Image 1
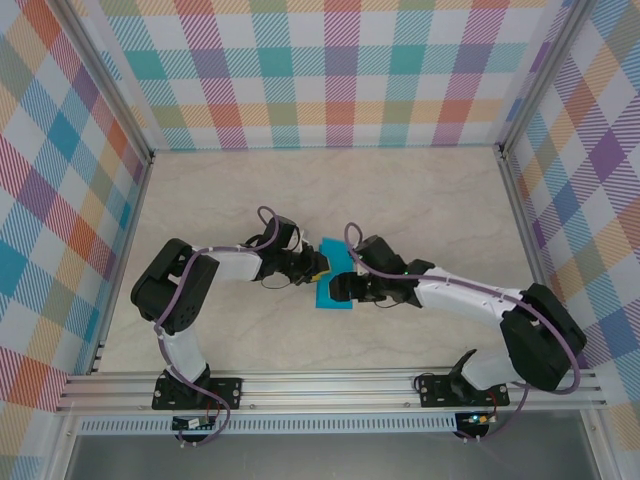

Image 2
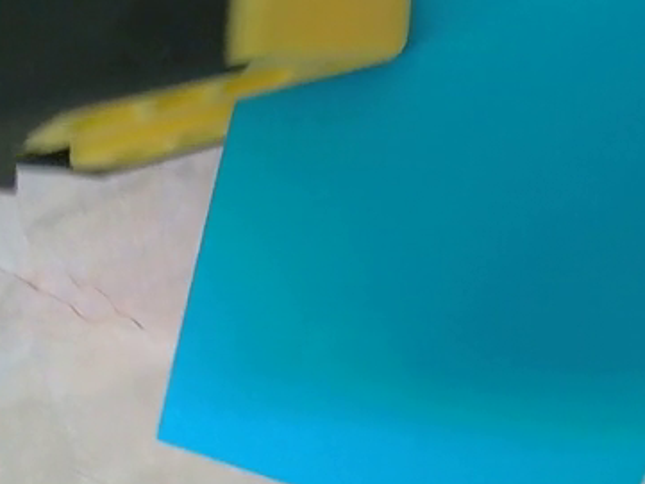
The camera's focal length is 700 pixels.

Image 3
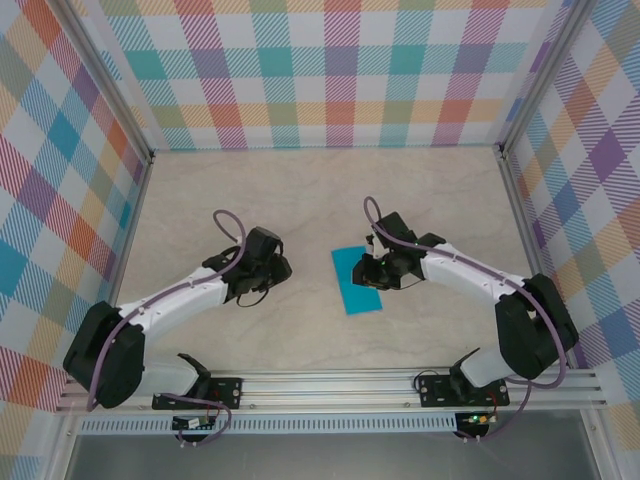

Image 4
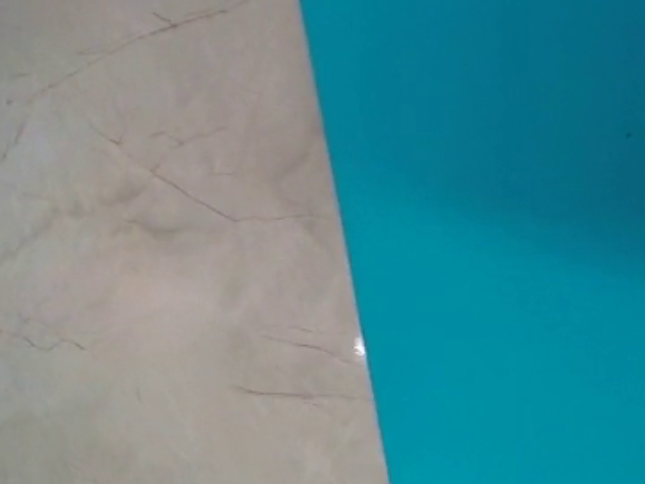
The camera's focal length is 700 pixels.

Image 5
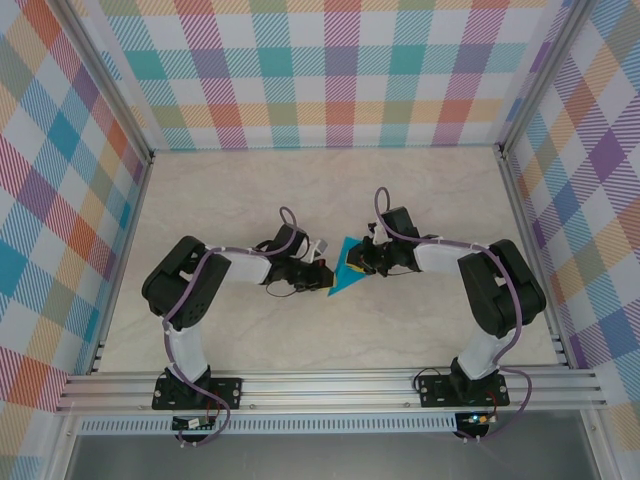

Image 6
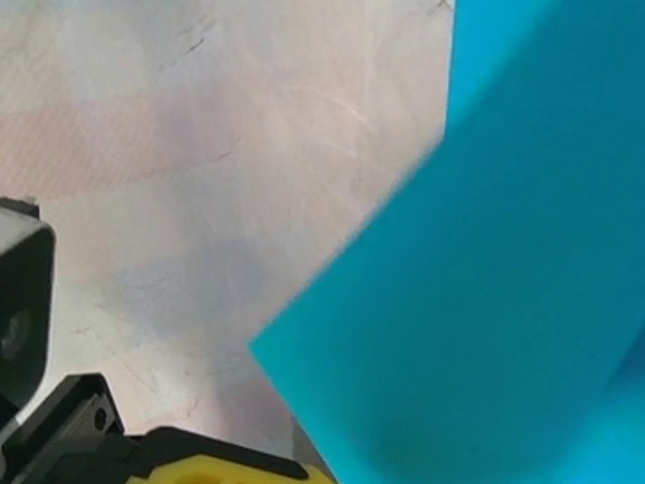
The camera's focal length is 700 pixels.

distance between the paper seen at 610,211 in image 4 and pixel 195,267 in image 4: 11 centimetres
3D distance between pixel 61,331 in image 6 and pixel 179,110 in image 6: 20 centimetres
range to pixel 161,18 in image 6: 18 centimetres
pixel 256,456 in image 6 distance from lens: 16 centimetres
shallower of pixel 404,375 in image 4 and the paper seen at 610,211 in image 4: The paper seen at 610,211 in image 4
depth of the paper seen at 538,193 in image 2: 13 centimetres
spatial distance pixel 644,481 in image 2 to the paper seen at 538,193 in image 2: 6 centimetres
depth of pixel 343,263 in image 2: 14 centimetres
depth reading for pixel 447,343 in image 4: 16 centimetres
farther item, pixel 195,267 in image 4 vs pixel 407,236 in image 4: Pixel 195,267 in image 4
